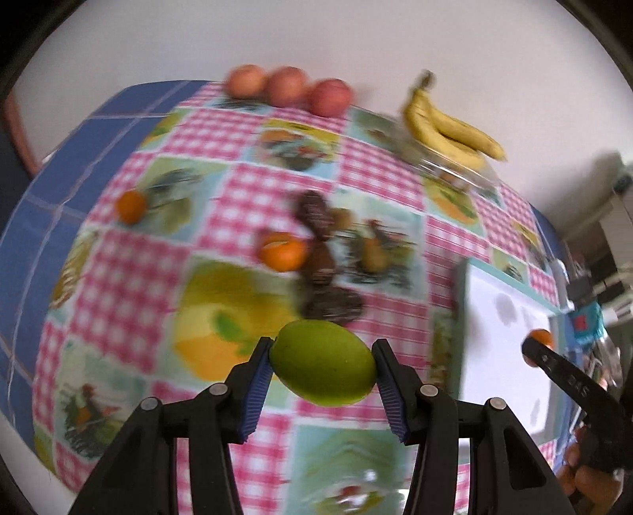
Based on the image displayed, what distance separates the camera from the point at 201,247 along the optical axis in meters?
0.212

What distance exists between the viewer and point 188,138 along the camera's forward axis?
26.0 cm

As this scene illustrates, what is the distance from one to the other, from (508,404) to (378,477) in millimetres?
205

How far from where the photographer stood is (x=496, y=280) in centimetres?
27.0

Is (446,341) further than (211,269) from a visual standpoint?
Yes

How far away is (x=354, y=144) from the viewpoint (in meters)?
0.324

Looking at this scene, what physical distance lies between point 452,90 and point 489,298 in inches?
15.18

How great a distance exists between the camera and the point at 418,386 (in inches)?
2.99

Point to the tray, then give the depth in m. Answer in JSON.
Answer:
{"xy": [498, 356], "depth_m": 0.240}

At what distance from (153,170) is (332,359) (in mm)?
307

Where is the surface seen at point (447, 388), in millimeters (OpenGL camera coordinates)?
(130, -112, -206)

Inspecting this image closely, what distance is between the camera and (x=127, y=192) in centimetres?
18.3

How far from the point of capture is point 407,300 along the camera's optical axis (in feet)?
0.792

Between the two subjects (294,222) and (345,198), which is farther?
(345,198)

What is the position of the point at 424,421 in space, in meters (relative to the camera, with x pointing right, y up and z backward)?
(0.033, -0.045, -0.062)

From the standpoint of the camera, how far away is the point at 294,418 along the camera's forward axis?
17.4 centimetres

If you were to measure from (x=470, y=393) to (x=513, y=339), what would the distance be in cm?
12.4

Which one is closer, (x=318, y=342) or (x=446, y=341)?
(x=318, y=342)

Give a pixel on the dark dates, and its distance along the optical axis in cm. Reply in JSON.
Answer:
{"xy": [334, 305], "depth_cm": 19.0}

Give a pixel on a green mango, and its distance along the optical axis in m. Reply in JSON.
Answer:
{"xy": [323, 368], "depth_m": 0.091}
